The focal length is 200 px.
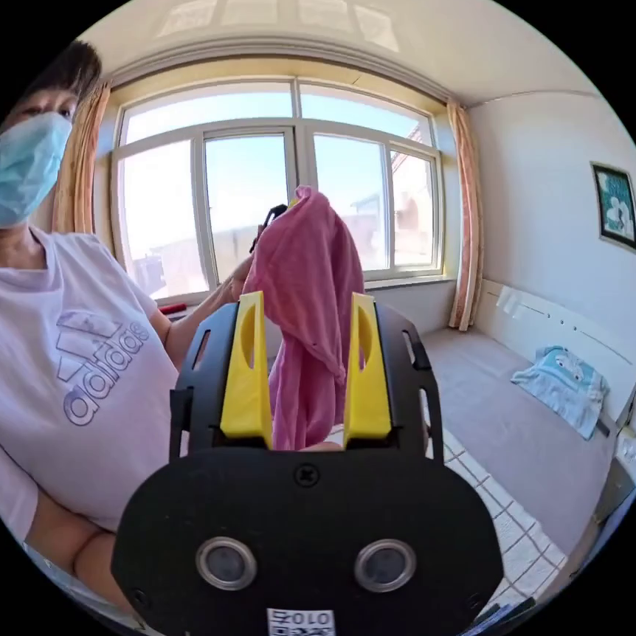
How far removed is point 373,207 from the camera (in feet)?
5.816

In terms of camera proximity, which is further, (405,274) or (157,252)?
(405,274)

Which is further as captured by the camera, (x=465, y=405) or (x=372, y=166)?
(x=372, y=166)

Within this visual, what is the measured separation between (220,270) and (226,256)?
5.13 inches

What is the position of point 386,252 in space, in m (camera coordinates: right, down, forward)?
(0.692, -0.648, 1.930)

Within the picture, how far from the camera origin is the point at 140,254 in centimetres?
130.3

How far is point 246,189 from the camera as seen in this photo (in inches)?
56.46

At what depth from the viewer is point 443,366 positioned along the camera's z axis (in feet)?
5.136

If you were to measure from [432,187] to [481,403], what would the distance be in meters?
2.186

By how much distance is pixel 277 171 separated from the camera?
1.444 meters

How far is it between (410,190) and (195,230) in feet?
6.941

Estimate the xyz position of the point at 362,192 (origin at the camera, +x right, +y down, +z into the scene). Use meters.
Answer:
(0.425, -1.164, 1.694)

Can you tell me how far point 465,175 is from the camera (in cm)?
143.5

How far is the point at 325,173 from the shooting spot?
1543 mm

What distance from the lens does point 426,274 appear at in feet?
6.742

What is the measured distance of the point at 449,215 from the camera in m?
1.853

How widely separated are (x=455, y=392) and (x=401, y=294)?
93.0 cm

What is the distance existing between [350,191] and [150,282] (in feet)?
6.435

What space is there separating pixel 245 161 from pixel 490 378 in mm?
2715

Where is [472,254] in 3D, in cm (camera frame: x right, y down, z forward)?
(156.2, -63.9, 168.0)
